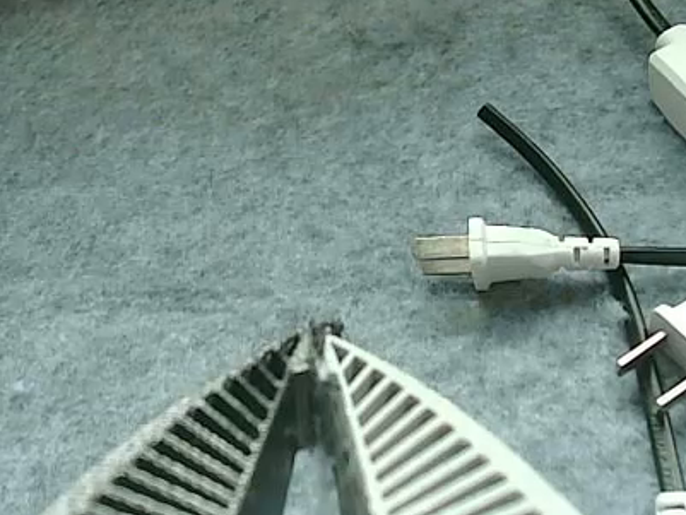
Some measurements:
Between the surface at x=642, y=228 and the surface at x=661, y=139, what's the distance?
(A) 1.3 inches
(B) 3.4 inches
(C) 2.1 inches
A
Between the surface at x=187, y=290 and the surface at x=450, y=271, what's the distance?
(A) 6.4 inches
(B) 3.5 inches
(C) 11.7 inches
B
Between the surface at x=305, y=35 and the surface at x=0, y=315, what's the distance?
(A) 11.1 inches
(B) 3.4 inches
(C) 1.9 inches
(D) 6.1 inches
D
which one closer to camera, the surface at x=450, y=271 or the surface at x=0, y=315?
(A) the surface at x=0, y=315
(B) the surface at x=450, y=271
B
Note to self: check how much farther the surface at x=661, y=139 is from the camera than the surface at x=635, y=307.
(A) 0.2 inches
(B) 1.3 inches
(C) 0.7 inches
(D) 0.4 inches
B
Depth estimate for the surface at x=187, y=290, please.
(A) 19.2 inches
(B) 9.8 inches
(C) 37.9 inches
B
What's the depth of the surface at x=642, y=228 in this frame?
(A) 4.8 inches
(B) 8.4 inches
B
